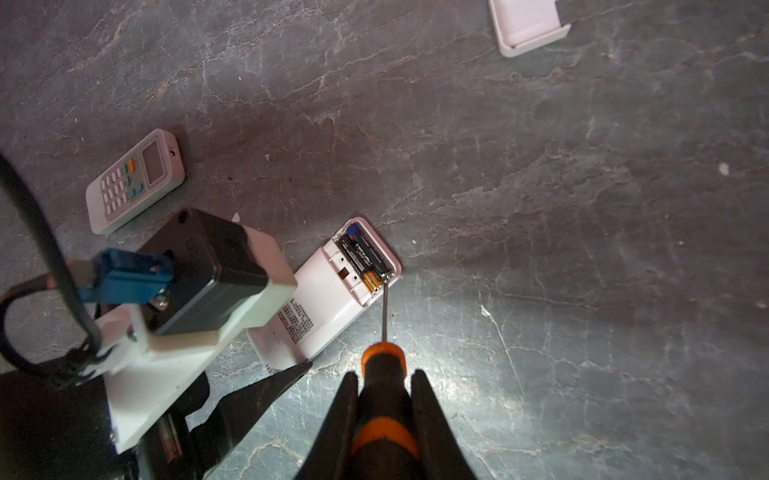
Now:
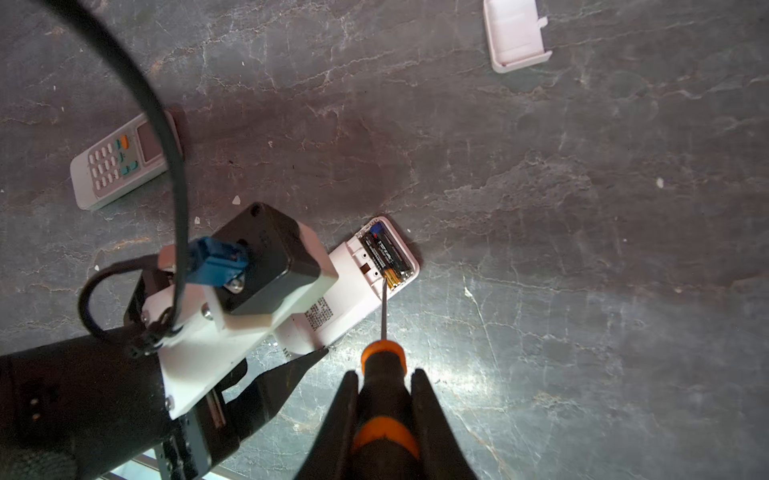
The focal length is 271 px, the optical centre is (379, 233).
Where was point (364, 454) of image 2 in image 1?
on the gripper
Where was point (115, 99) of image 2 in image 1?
[126, 126]
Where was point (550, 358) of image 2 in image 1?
[592, 391]
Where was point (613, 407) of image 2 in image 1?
[682, 457]
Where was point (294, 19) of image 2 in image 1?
[288, 27]
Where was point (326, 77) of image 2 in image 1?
[321, 82]
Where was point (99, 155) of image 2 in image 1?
[110, 180]
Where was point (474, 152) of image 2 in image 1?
[485, 149]
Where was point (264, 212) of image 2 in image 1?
moved
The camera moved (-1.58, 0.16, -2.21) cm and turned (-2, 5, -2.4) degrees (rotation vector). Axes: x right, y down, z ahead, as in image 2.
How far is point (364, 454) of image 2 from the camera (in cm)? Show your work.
Same point in image 1: it moves with the camera, so can't triangulate
Depth ~ 6.1 cm
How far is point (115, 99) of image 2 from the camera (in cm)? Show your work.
Same point in image 1: (126, 126)
Lens distortion: small, but non-square pixels can throw off triangulation
Depth ~ 29.6 cm
